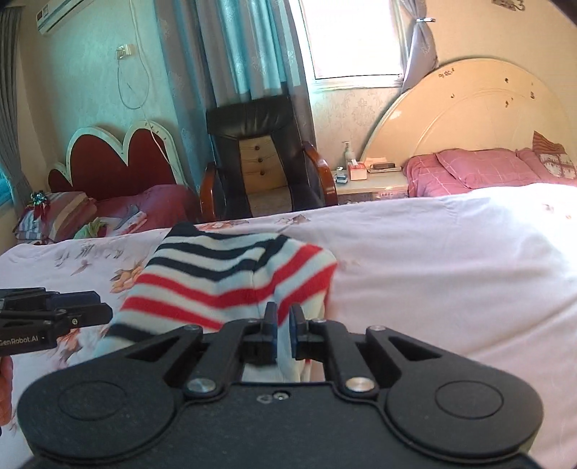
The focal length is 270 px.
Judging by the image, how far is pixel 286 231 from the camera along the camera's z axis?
1.269 ft

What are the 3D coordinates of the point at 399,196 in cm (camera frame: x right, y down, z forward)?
(61.4, -26.5, 132.2)

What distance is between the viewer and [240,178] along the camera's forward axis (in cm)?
130.6

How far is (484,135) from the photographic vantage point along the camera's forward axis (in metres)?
1.237

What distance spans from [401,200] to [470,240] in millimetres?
144

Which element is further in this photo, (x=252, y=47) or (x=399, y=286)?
(x=252, y=47)

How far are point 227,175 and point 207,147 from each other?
1.019ft

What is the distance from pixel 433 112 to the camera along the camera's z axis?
1248 mm

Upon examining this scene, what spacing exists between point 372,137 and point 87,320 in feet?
5.183

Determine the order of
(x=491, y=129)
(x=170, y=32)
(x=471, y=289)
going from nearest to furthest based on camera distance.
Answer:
(x=471, y=289)
(x=170, y=32)
(x=491, y=129)

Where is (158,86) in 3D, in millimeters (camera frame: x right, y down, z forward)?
(-777, -992, 1327)

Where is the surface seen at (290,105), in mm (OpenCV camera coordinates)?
(36, -699, 1214)

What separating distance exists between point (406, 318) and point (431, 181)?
4.012 ft

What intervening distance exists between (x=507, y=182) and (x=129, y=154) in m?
2.260

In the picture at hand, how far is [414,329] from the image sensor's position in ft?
0.719

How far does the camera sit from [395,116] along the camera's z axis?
51.96 inches

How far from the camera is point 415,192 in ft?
4.135

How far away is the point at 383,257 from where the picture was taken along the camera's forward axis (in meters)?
0.307

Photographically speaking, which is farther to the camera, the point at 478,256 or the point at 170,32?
the point at 170,32

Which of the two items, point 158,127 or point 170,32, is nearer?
point 170,32

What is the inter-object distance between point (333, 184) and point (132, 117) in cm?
137.9

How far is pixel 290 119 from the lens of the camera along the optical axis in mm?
1233

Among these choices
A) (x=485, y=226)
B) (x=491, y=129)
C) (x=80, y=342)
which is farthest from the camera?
(x=491, y=129)
